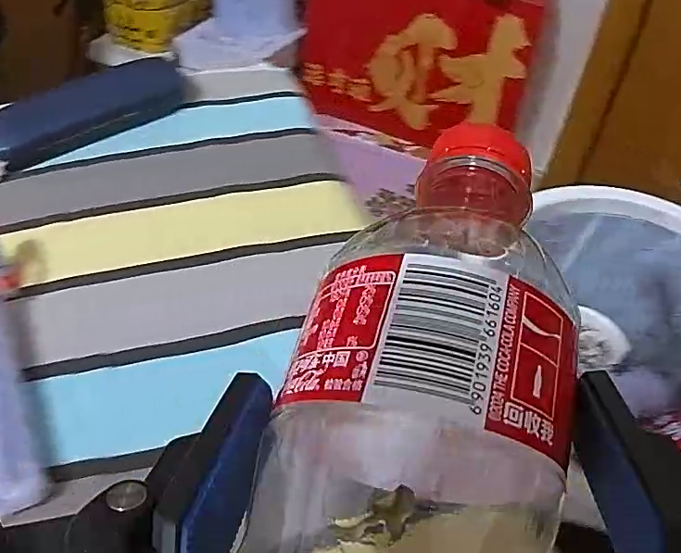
Question: Point to the striped bedspread, then give the depth in meters. Return JSON.
Answer: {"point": [135, 232], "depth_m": 0.29}

Question: Where in the image can you see a blue case? Return JSON.
Answer: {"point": [80, 121]}

